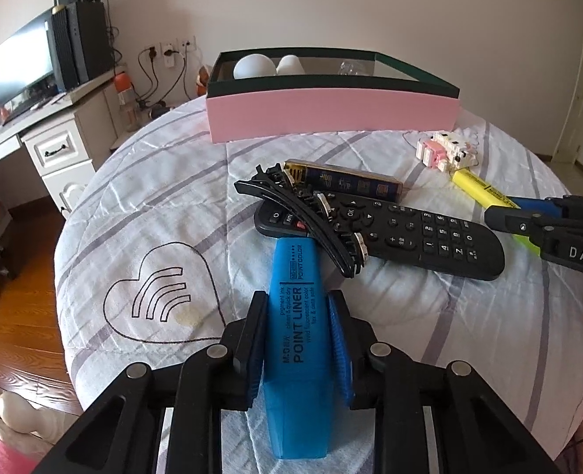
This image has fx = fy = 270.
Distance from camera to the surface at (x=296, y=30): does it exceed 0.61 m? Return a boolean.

true

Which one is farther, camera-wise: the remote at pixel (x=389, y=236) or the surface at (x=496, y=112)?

It's the surface at (x=496, y=112).

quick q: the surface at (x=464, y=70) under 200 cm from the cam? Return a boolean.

true

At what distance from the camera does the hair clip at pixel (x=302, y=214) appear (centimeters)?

Somewhere near 13.3 cm.

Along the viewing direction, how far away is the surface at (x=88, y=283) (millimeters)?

Around 120 mm.

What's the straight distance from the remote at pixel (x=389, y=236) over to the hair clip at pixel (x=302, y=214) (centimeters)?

Around 4.6 cm.

